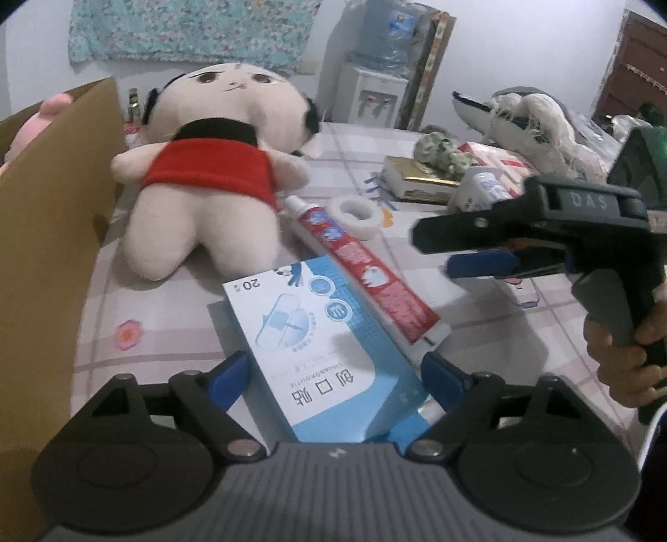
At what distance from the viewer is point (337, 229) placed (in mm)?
203

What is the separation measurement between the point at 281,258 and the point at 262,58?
4.982ft

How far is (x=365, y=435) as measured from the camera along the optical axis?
0.124 m

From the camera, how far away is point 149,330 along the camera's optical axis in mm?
164

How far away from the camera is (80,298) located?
0.161 meters

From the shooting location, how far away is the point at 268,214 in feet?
0.626

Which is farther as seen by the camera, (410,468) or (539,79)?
(539,79)

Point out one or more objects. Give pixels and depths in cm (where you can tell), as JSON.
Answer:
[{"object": "white fringed cloth", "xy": [538, 125], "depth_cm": 33.6}, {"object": "pink plush", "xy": [33, 125]}, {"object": "blue-white plaster box", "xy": [317, 346], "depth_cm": 14.8}, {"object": "cardboard box", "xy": [54, 250]}, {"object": "plush doll", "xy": [209, 188], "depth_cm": 17.1}]

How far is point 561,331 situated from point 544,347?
38 mm

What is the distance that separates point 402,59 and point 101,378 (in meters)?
1.622

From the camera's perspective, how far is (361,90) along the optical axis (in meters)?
1.280

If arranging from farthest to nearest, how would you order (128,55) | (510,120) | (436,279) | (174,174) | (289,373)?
1. (128,55)
2. (510,120)
3. (436,279)
4. (174,174)
5. (289,373)

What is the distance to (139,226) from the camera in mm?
163

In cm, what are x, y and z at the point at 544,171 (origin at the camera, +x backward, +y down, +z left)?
(-33.5, -14.7, -27.2)

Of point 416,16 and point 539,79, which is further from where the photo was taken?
point 539,79

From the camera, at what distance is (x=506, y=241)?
121 millimetres

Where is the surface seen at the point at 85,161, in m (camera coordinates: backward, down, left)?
(-0.165, -0.092, 0.194)

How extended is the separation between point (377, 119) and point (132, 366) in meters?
1.584
